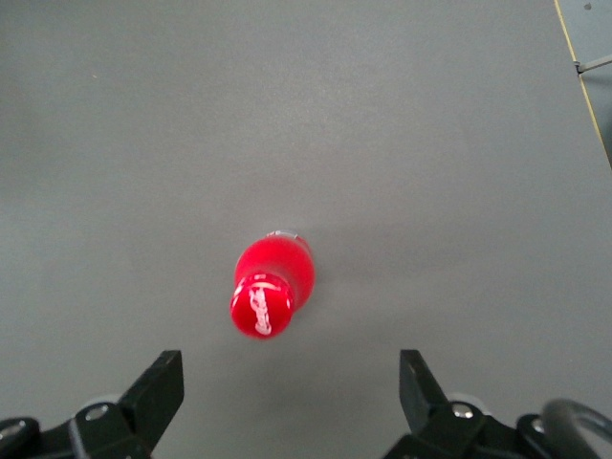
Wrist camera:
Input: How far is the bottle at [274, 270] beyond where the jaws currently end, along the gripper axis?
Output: 3.2 centimeters
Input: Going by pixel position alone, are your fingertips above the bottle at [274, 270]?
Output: no
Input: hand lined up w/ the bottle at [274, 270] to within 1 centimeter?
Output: no
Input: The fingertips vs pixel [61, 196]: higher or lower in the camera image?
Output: lower
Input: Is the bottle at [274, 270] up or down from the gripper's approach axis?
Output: up
